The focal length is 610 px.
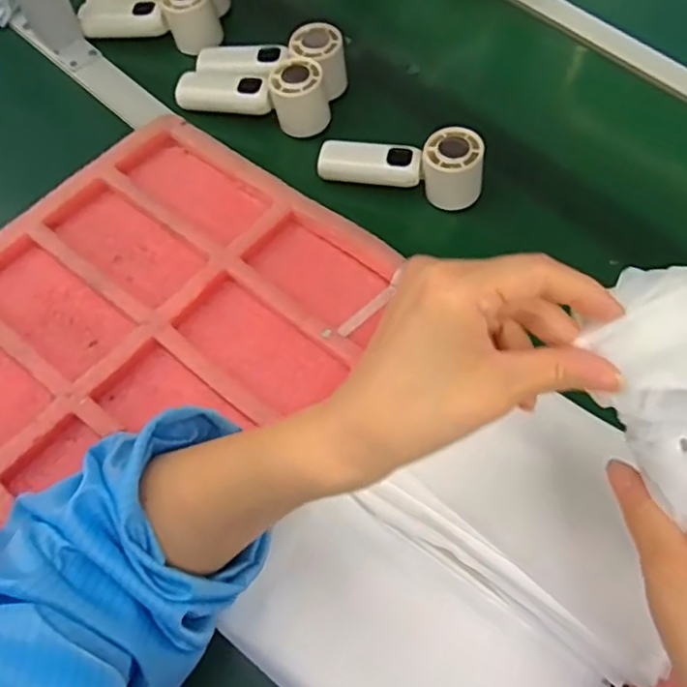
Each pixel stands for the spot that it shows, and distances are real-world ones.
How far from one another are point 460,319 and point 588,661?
10.77 inches

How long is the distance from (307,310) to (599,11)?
2278 mm

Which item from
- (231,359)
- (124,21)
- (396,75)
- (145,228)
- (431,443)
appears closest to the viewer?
(431,443)

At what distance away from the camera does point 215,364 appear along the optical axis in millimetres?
489

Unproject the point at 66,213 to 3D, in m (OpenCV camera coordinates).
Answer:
(-0.250, -0.117, 0.553)

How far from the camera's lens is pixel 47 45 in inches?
26.49

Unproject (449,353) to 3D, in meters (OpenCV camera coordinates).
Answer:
(0.042, 0.004, 0.243)

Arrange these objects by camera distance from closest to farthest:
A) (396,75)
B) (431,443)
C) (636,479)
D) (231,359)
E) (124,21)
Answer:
(431,443) → (636,479) → (231,359) → (124,21) → (396,75)

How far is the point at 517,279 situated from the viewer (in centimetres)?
24.5

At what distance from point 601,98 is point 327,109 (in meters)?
1.697

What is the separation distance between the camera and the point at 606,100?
1966 mm

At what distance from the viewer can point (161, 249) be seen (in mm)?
540

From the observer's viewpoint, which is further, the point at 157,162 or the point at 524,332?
the point at 157,162

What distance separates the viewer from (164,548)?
33.7 cm

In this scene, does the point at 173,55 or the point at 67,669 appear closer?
the point at 67,669

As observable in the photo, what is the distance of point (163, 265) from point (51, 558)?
28.8 cm

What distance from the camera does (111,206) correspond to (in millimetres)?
561

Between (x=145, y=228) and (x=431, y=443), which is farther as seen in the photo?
(x=145, y=228)

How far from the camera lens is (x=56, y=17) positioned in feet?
2.172

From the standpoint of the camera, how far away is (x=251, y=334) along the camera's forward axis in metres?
0.498

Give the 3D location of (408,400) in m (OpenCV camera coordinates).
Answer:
(0.026, 0.023, 0.249)

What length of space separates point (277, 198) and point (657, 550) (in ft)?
1.356

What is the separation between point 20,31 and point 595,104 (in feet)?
6.072
